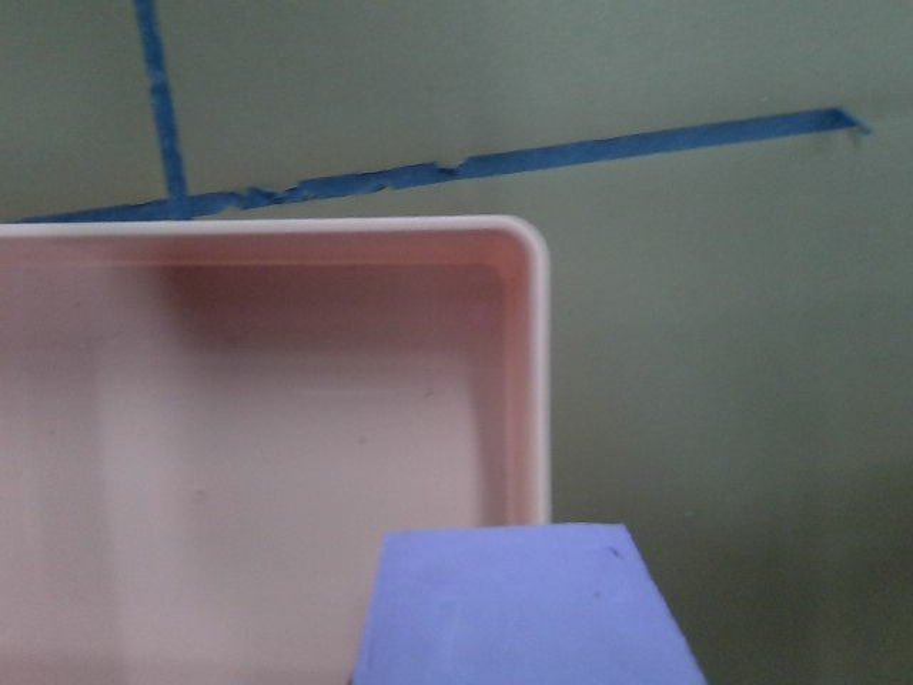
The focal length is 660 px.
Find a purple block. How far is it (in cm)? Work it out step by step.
Location: (607, 617)
Edge pixels: (371, 604), (665, 604)
Size in the image = 665 - 371 = 294 px
Physical size ≈ 6.1 cm
Depth = focal length · physical size / size in the image = 660 · 6.1 / 294 = 13.7 cm
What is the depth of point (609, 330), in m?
0.310
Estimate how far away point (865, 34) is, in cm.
29.3
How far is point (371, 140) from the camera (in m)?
0.308
